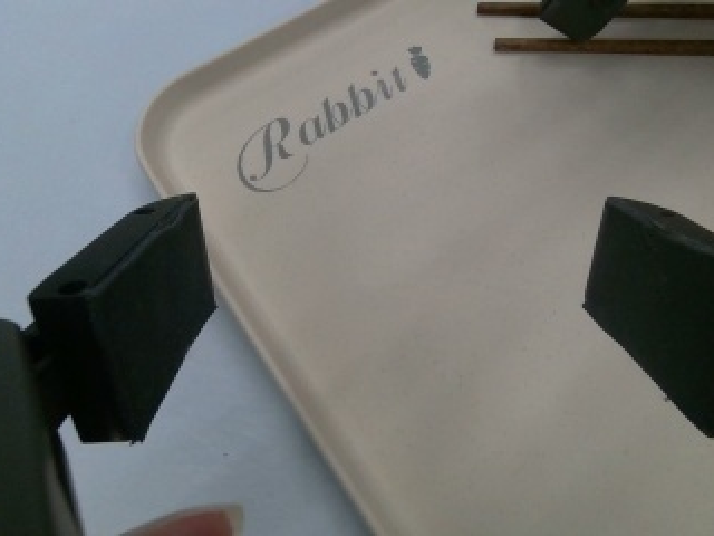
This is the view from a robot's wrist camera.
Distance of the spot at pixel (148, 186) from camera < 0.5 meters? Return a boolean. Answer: true
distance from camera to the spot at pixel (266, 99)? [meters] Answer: 0.215
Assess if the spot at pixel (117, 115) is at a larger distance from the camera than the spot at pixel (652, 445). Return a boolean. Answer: true
